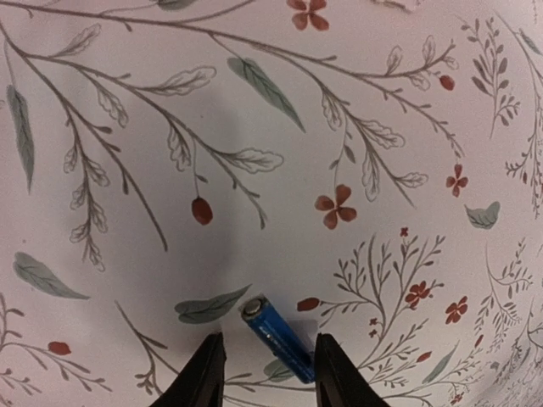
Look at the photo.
Input: which is nearer, the spot at (167, 28) or the spot at (109, 376)
Tell me briefly.
Output: Closer: the spot at (167, 28)
Input: Quick one: depth of the spot at (366, 87) (centimeters)? Tell me briefly.
Output: Approximately 8.4 centimeters.
Input: depth from camera for the spot at (262, 58)
Give it in centimeters. Answer in a sentence.
Output: The depth is 7.7 centimeters.
